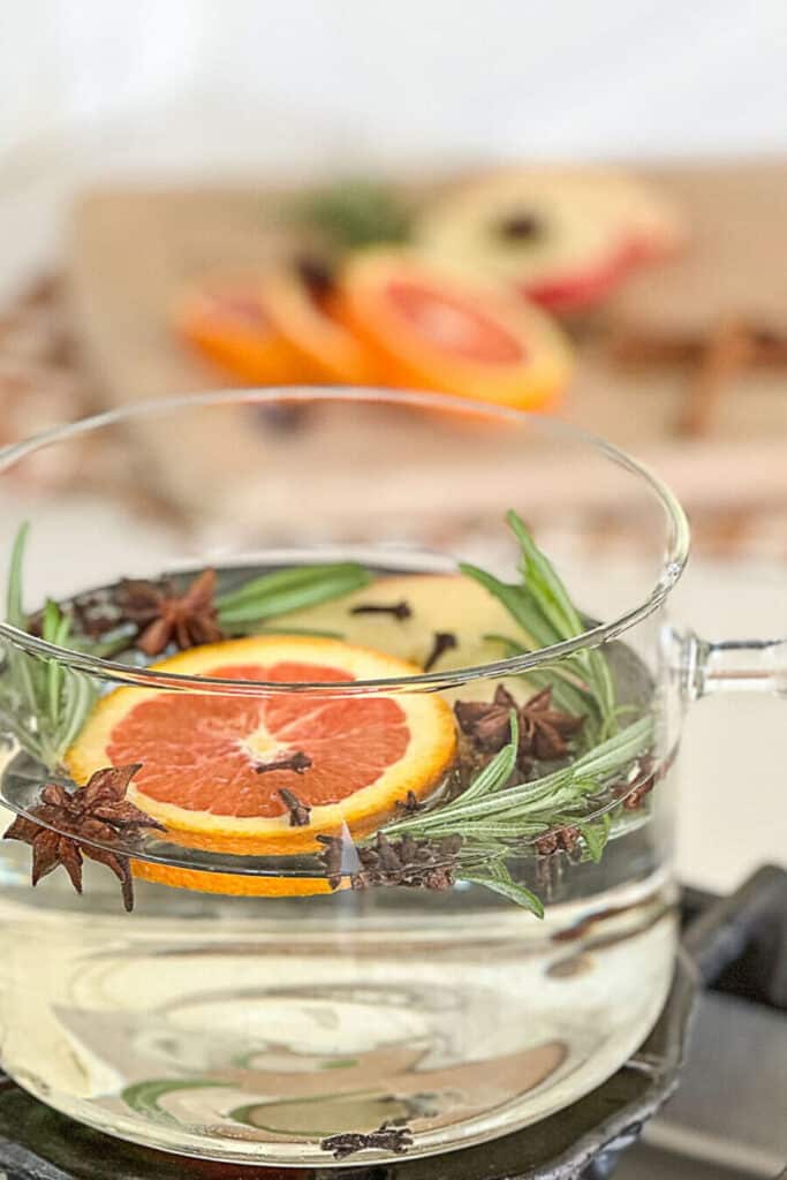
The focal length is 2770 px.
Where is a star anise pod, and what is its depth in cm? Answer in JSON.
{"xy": [531, 725], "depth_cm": 54.7}
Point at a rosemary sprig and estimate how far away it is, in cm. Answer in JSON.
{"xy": [528, 809], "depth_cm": 54.0}
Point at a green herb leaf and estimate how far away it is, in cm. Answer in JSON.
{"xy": [289, 591], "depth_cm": 62.0}
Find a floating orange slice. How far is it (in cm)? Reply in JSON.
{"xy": [257, 735], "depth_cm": 53.3}
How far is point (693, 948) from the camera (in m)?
0.64
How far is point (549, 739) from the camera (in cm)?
55.2
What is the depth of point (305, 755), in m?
0.53
